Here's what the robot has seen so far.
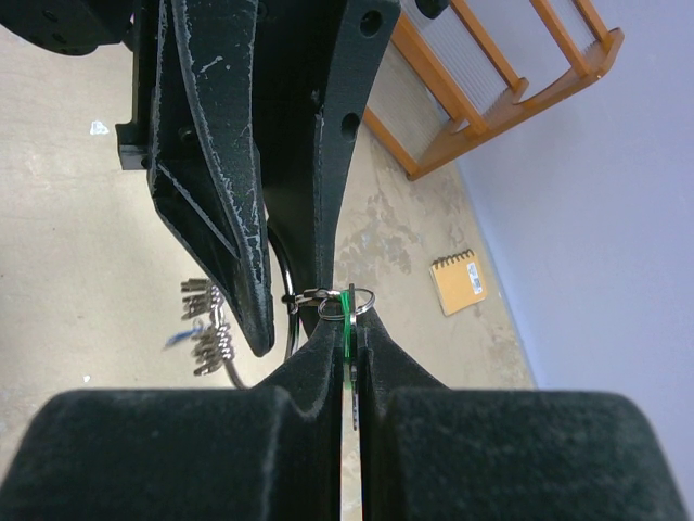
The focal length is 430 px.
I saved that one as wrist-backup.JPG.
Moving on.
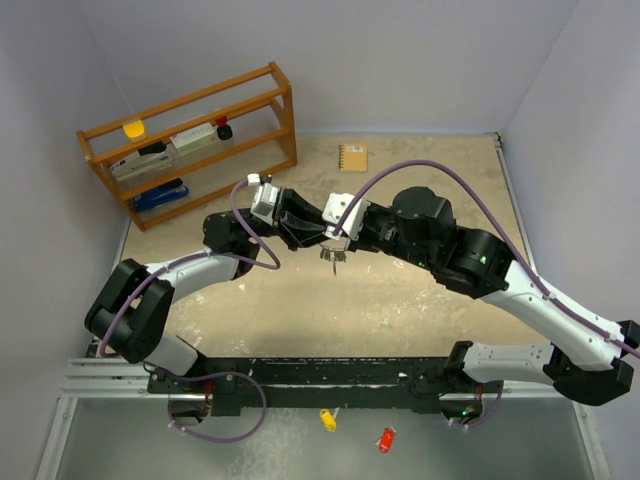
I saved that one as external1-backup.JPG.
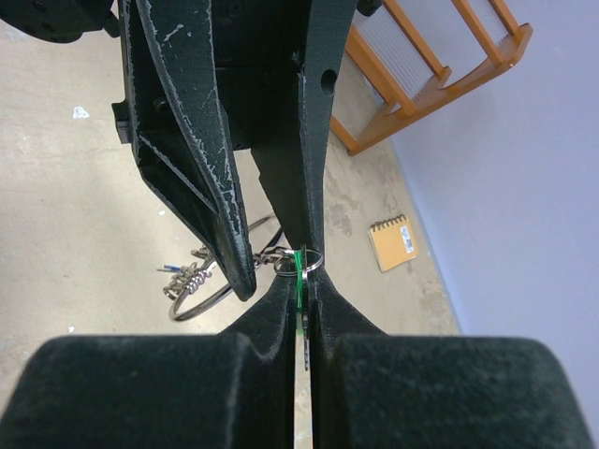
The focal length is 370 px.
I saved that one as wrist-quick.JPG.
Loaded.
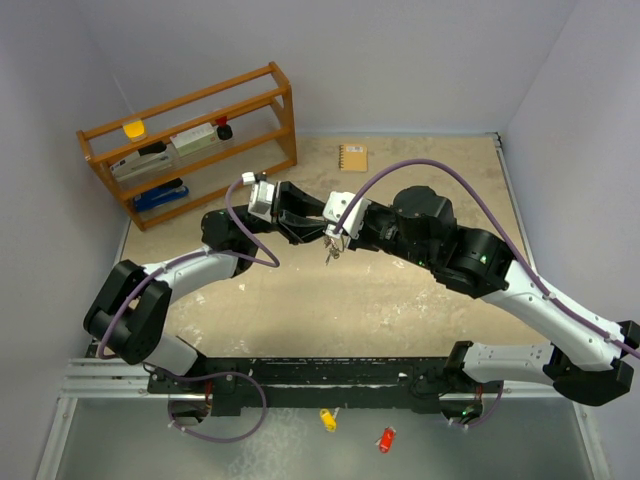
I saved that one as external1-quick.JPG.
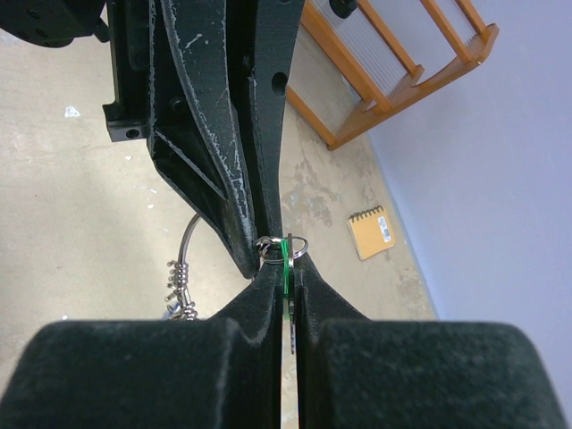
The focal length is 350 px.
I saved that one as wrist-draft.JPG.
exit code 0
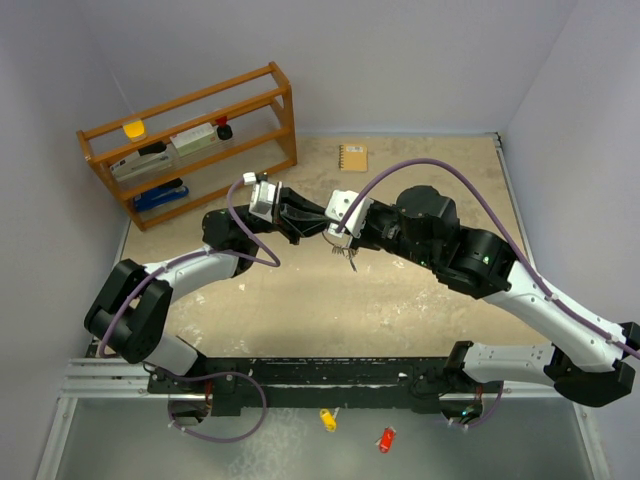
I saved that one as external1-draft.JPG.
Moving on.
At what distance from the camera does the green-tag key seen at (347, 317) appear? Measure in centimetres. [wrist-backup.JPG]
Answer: About 12.6 cm.
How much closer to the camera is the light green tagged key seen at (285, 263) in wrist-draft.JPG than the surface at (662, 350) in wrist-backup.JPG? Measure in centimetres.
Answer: 47.7 cm.
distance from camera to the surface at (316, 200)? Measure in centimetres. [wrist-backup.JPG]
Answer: About 15.1 cm.
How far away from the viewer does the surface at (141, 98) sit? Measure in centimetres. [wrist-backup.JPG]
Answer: About 14.8 cm.
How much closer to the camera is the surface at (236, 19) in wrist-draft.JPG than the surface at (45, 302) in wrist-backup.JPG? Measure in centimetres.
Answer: 25.8 cm.
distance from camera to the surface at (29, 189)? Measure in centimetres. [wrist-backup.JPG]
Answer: About 39.8 cm.
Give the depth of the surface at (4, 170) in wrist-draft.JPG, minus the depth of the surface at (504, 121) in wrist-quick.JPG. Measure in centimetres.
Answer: -21.3 cm.
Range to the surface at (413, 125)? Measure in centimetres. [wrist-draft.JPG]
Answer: About 70.1 cm.
